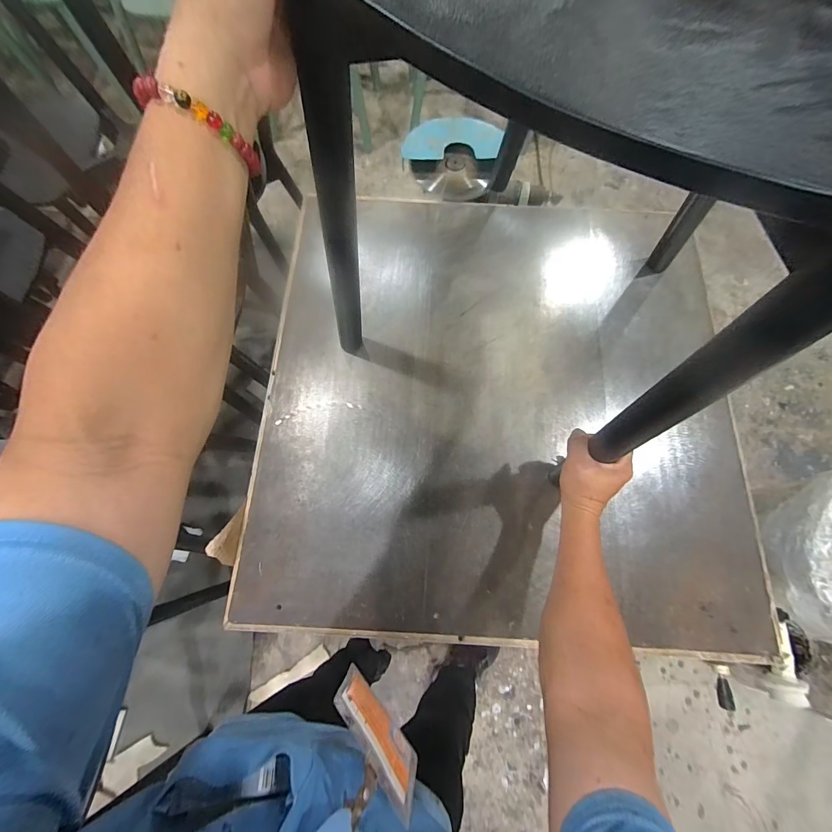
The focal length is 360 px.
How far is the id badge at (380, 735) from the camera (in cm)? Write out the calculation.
Opposite edges: (351, 664), (405, 825)
True size ≈ 14.5 cm
Apparent size = √((405 − 351)² + (825 − 664)²) = 170 px
Depth = focal length × true size ÷ apparent size = 360 × 14.5 ÷ 170 = 30.7 cm
